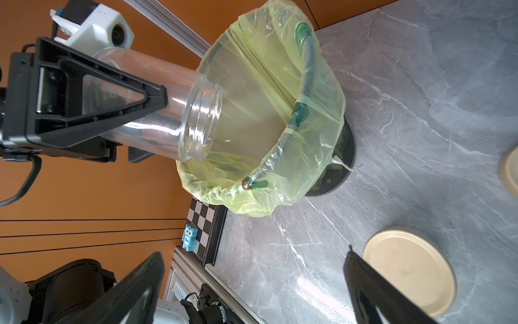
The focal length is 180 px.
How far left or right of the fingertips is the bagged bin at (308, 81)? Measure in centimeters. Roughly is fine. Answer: Right: 5 cm.
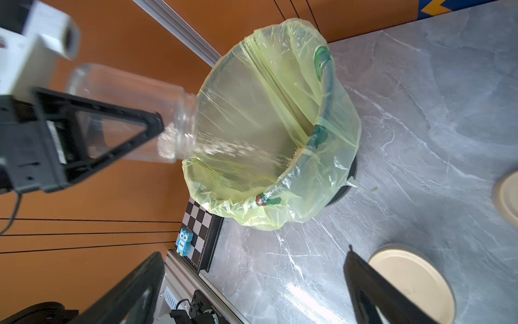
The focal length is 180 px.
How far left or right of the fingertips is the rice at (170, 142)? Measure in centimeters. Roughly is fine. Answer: Left: 9 cm.
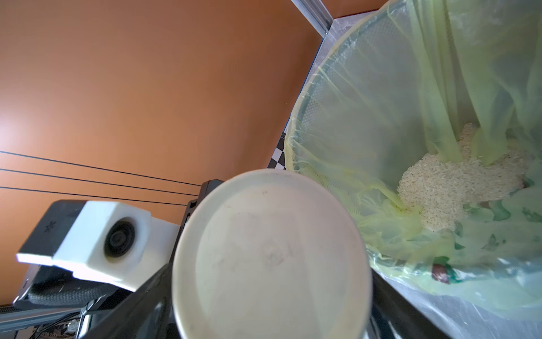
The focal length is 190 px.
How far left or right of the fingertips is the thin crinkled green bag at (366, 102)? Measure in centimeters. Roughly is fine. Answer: Right: 14 cm.
